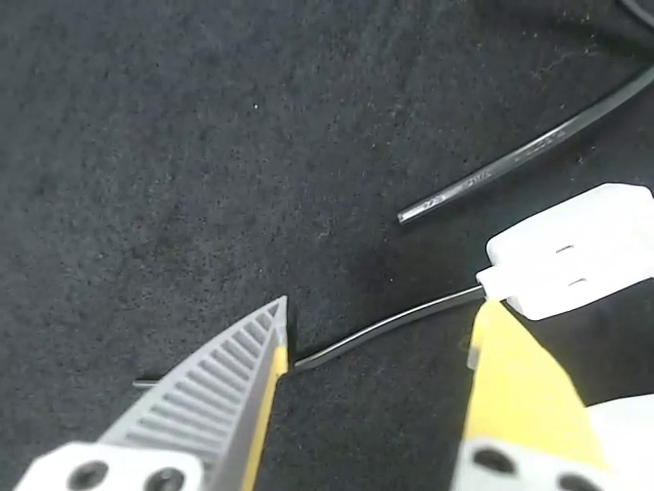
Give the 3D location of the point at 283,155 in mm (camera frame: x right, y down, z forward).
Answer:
(-11, -28, 155)

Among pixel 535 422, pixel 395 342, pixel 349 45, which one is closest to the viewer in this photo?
pixel 535 422

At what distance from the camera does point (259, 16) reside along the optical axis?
14.6 centimetres

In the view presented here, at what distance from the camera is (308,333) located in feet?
0.549

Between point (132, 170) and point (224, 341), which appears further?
point (132, 170)

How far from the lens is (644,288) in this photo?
0.550ft

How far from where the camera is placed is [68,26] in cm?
14.6

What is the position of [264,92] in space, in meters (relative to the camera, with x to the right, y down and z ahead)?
(-0.017, -0.048, 0.151)

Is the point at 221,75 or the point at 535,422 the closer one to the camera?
the point at 535,422

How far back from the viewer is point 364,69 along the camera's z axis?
0.150 meters

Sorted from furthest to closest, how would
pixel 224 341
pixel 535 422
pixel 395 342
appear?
pixel 395 342
pixel 224 341
pixel 535 422

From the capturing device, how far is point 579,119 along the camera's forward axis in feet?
0.508

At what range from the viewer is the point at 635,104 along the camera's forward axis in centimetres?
15.5

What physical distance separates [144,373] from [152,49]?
11.1 centimetres

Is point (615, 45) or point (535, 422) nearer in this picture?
point (535, 422)

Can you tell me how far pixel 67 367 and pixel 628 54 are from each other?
21.9 cm

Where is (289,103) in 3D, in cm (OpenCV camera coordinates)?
(-0.9, -4.4, 15.2)

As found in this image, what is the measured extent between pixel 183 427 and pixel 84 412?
0.112 meters

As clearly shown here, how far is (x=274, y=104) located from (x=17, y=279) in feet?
0.351

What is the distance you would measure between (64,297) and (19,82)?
0.237 ft

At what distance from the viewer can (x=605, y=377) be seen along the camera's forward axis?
174mm

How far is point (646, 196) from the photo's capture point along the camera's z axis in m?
0.141
